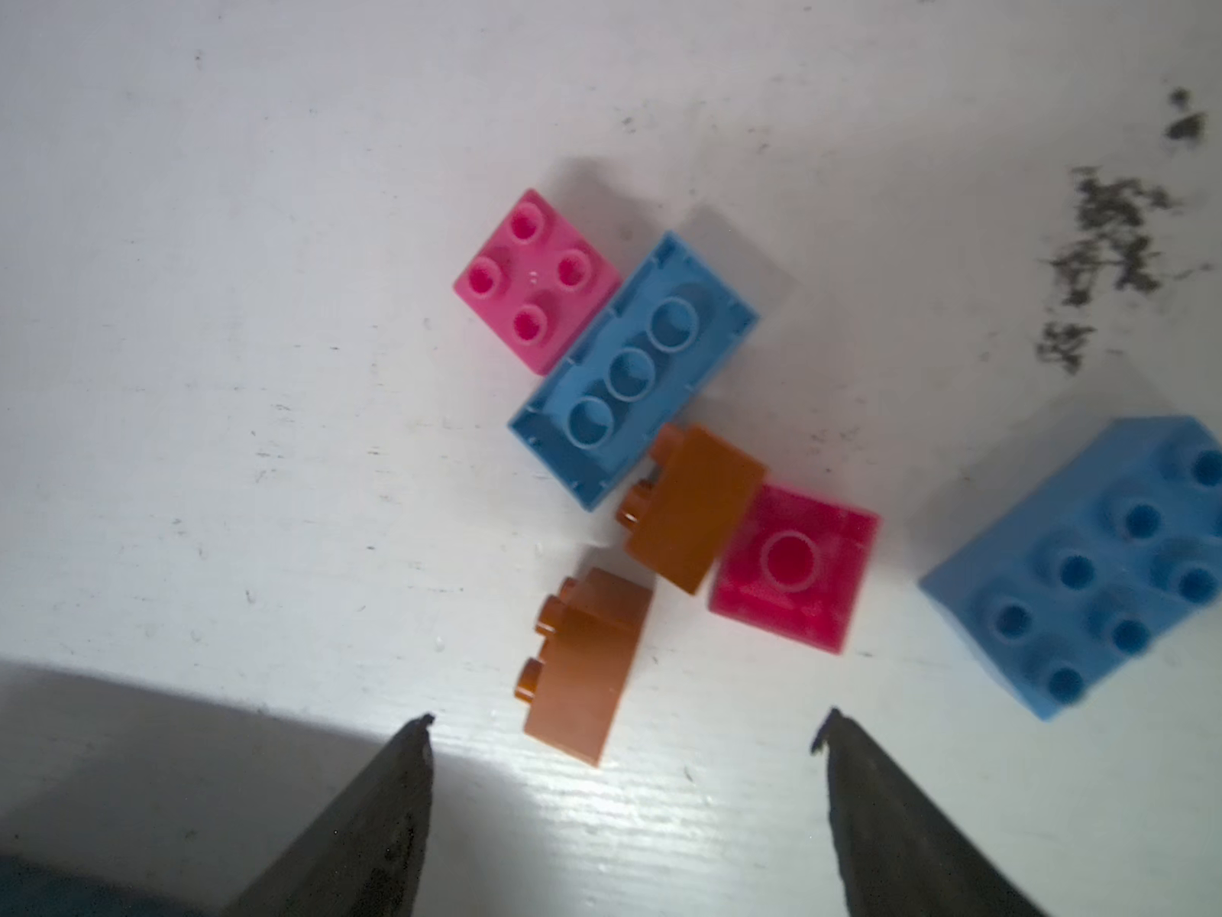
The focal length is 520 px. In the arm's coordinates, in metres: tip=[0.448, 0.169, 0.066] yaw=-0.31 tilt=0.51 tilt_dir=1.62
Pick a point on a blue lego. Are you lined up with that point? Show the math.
Blue lego: at (1150, 523)
Spot straight below the gripper: (662, 639)
Offset right in the picture ≈ 0.106 m
Offset up in the picture ≈ 0.036 m
Picture right, in the arm's axes = (cos(yaw), sin(yaw)) = (cos(-0.31), sin(-0.31)) = (0.952, -0.305)
Picture up, in the arm's axes = (-sin(yaw), cos(yaw)) = (0.305, 0.952)
Move = offset right × picture right + offset up × picture up = 0.106 × (0.952, -0.305) + 0.036 × (0.305, 0.952) = (0.112, 0.002) m
New position = tip + move = (0.448, 0.169) + (0.112, 0.002) = (0.560, 0.171) m
Distance to move = √(0.112² + 0.002²) = 0.112 m
Lined up (within 0.02 m)? 0.112 ≥ 0.02, so no
